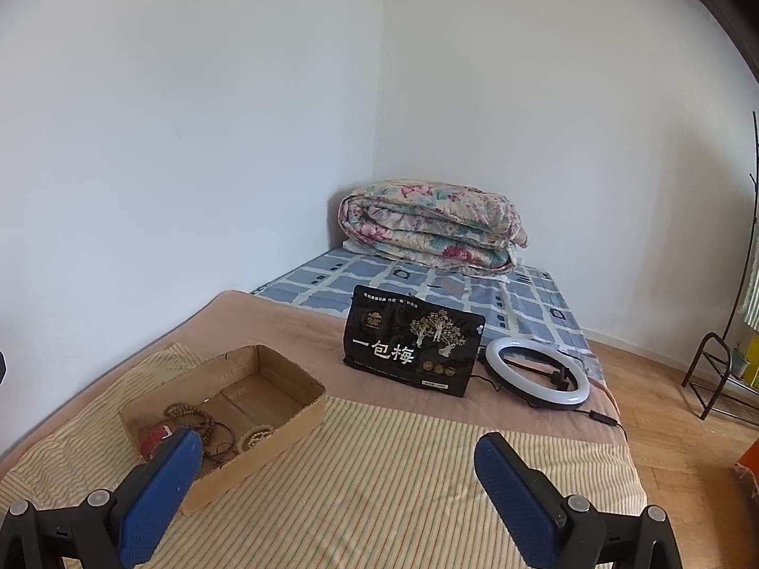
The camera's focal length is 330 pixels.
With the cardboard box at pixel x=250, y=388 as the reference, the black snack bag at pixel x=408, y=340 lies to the right in the picture.
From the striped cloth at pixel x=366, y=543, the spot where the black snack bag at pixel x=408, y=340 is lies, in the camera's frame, 9 cm to the right, 22 cm up and 25 cm forward.
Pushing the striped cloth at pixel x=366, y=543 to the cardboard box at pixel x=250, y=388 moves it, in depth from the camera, farther
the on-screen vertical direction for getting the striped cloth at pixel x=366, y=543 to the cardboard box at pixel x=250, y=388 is up
